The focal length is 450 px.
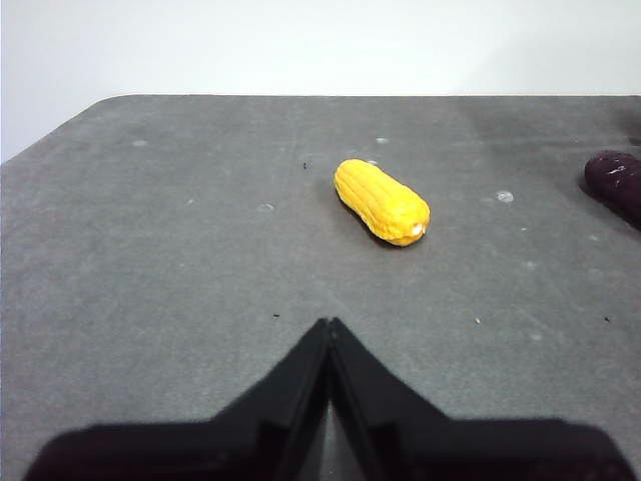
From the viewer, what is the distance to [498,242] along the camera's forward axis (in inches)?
14.96

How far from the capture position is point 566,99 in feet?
2.319

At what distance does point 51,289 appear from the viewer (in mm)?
332

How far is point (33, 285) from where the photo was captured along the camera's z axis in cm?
33.6

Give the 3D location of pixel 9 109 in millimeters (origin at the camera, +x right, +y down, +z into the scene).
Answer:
(-528, -218, 756)

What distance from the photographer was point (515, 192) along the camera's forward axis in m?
0.453

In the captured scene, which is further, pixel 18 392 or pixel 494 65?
pixel 494 65

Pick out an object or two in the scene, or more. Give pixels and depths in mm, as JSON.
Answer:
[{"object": "small yellow-orange lumpy fruit", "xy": [381, 201], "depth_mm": 368}]

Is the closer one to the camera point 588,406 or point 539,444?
point 539,444

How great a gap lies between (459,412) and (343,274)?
0.440 ft

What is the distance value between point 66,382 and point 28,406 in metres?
0.021

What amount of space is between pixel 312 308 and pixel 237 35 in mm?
534

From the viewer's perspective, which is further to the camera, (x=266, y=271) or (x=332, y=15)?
(x=332, y=15)

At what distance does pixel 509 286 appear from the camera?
0.331 m

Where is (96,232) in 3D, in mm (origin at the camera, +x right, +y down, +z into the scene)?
(-200, -7, 395)

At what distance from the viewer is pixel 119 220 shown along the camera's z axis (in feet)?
1.354

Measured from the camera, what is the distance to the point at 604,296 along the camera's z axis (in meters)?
0.321

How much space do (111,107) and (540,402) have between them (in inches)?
27.19
